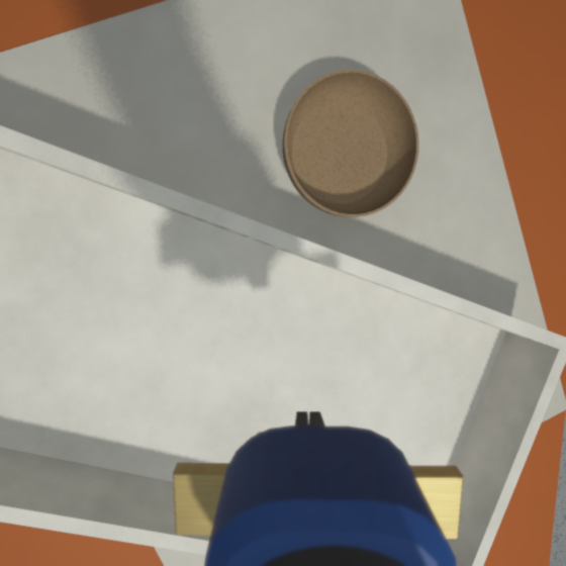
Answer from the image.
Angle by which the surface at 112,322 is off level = 0°
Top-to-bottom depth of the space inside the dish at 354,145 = 1 inch
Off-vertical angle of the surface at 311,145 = 90°
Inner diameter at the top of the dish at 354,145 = 3 inches
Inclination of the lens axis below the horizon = 76°
